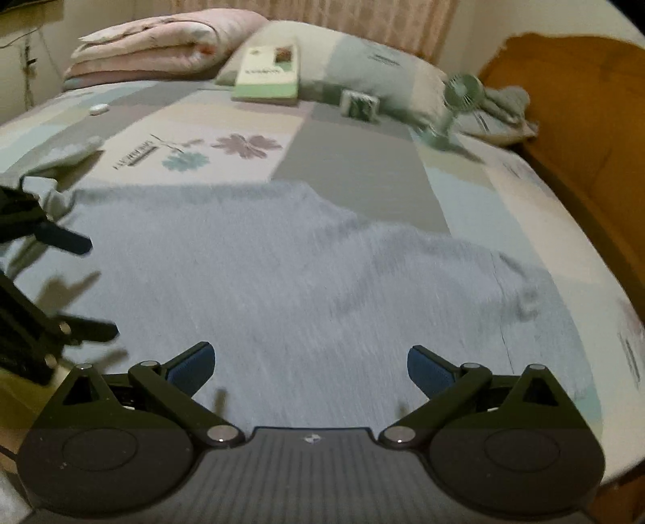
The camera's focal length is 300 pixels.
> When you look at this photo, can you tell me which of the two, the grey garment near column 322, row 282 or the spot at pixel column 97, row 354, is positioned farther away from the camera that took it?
grey garment near column 322, row 282
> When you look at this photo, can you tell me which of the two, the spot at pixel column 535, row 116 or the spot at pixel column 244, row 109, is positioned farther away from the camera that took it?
spot at pixel column 535, row 116
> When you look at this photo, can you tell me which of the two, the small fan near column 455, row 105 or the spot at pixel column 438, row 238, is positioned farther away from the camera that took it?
small fan near column 455, row 105
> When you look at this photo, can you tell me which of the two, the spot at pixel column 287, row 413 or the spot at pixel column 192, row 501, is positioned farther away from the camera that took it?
spot at pixel column 287, row 413
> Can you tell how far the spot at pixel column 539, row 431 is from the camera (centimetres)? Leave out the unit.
4.6
